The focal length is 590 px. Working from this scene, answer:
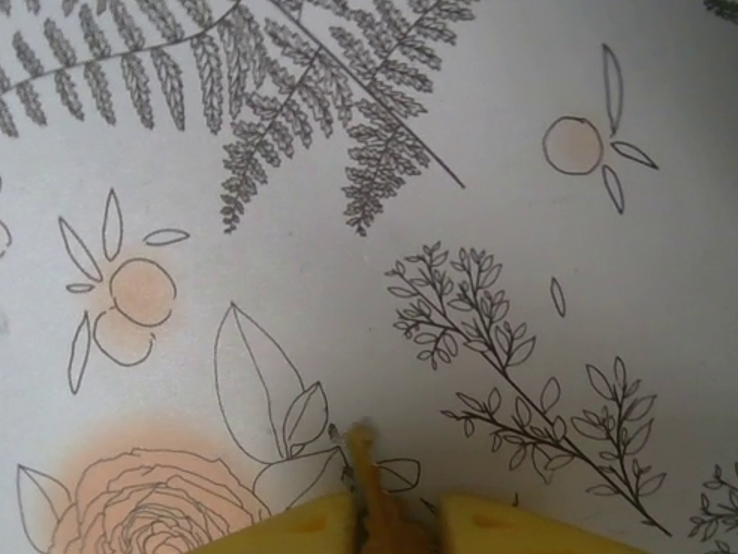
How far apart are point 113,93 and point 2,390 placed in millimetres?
50

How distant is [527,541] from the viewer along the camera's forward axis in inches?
2.81

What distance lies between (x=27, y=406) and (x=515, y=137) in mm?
86

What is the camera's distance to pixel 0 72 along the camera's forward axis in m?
0.087

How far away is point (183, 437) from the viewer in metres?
0.093

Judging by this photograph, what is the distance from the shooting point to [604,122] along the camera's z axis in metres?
0.080

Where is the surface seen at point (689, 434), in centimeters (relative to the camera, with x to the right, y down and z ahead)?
(4.8, 2.4, 8.5)

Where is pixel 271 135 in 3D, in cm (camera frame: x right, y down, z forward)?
(-1.4, -2.0, 8.5)

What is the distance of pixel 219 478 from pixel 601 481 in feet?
0.197

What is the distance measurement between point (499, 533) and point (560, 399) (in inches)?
0.90

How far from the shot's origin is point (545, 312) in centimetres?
8.5

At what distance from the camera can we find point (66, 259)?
0.297 ft

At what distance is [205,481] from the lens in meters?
0.094

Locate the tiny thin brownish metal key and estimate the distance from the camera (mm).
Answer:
[366,484], 90 mm

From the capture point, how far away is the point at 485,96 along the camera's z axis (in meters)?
0.081
